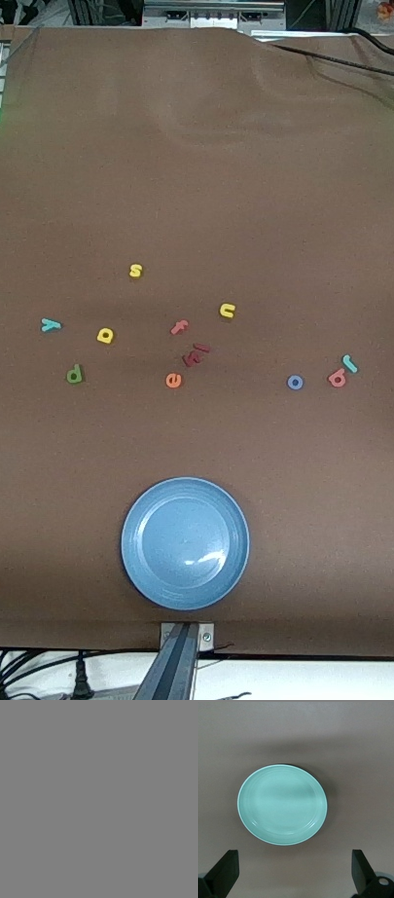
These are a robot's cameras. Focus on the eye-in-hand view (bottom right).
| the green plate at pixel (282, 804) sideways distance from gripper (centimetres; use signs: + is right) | -5 |
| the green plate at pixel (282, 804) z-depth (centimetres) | 45 |
